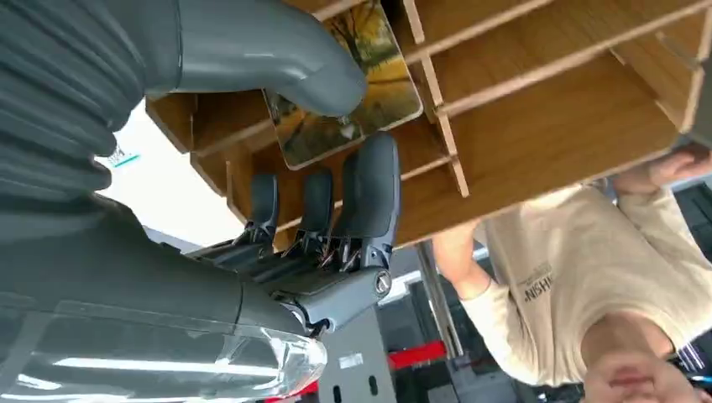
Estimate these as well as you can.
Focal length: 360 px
Seen from the camera, of the point at <319, 205> and the point at <359, 334> the further one is the point at <359, 334>.
The point at <280, 120> sits 14 centimetres from the camera.
The camera is separated from the point at <638, 276> by 69 centimetres.
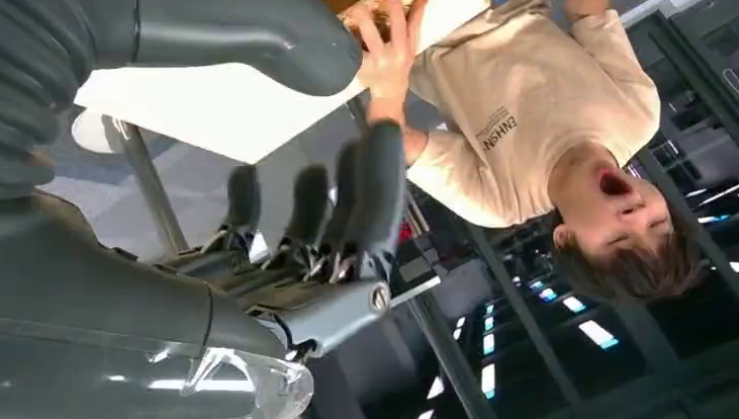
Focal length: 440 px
Seen from the camera, of the point at <669, 283> and the point at <490, 102> the further one is the point at <490, 102>.
The point at <621, 75> sits 85 centimetres from the camera.
The camera is separated from the point at <558, 44> by 88 centimetres.
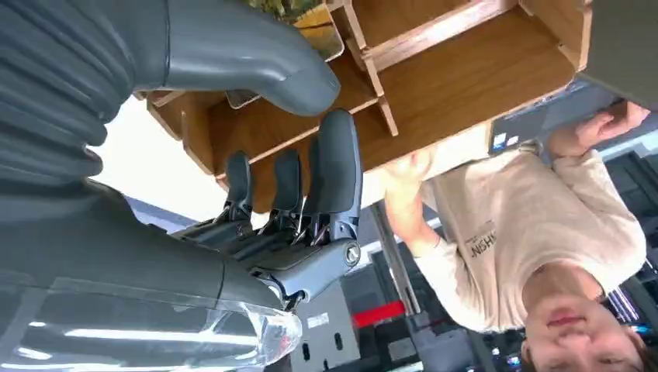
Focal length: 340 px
Seen from the camera, of the point at <317, 347> and the point at <289, 122> the further one is the point at <317, 347>.
The point at <366, 358> sits 95 centimetres from the camera.
The camera is separated from the point at <359, 358> by 95 centimetres.
